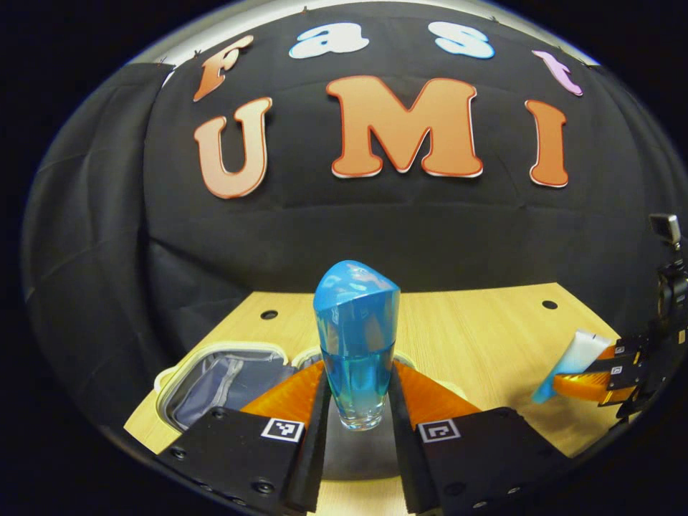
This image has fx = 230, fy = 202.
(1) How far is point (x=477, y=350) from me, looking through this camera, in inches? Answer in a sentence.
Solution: From the viewpoint of this photo, point (x=477, y=350) is 15.5 in away.
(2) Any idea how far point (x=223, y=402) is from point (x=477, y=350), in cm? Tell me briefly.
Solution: The 3D distance between point (x=223, y=402) and point (x=477, y=350) comes to 51.7 cm.
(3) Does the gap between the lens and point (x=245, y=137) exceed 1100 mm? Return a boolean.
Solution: false
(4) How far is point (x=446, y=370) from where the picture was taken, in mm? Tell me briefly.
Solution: Measured from the camera, point (x=446, y=370) is 363 mm away.
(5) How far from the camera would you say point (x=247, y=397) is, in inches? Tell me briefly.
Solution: The distance from the camera to point (x=247, y=397) is 11.9 in.
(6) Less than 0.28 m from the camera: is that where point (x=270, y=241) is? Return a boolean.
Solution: false
